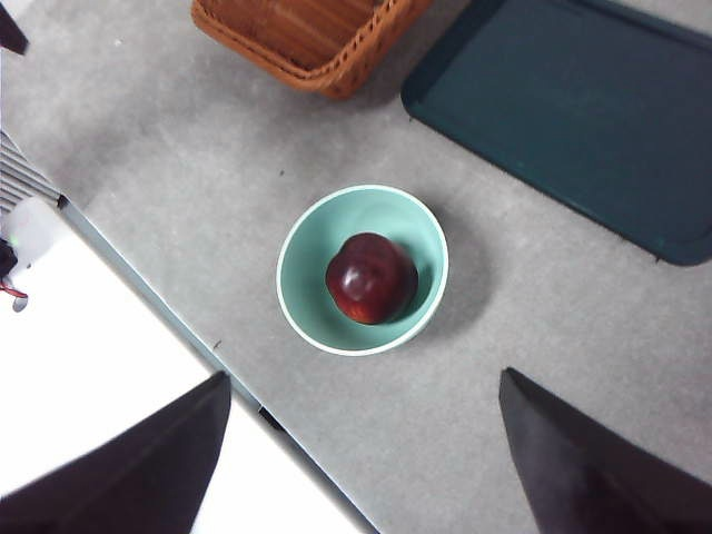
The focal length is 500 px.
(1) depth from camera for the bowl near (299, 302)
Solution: 351 millimetres
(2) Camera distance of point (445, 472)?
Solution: 330 millimetres
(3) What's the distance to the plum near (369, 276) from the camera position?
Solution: 325 millimetres
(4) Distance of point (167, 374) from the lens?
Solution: 410 millimetres
